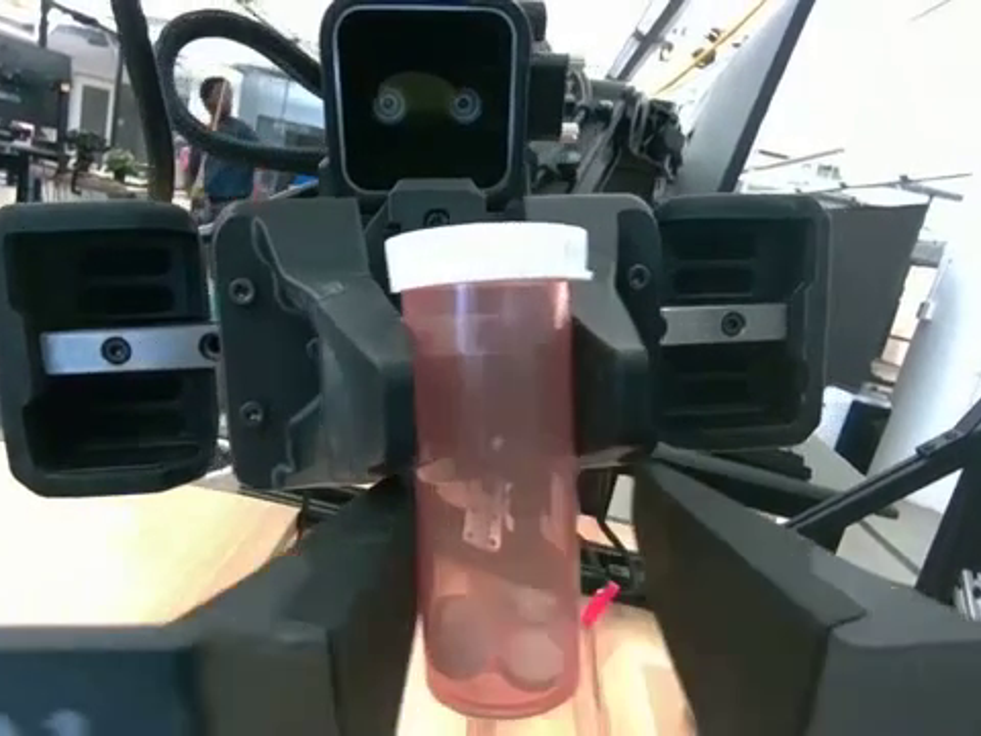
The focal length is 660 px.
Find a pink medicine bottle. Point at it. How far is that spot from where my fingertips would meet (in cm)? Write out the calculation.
Where the fingertips would meet: pixel (533, 490), depth: about 11.0 cm
Pink medicine bottle: pixel (481, 274), depth: about 8.6 cm
Ahead = object depth - fingertip depth = 8.6 - 11.0 = -2.4 cm
Right of the fingertips: about -0.9 cm
Down from the fingertips: about -3.2 cm
Straight-line distance = sqrt(ahead^2 + right^2 + down^2) = sqrt((-2.4)^2 + (-0.9)^2 + (-3.2)^2) = 4.1 cm
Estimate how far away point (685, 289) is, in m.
0.165
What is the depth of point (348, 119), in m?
0.162
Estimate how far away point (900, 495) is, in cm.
56.4
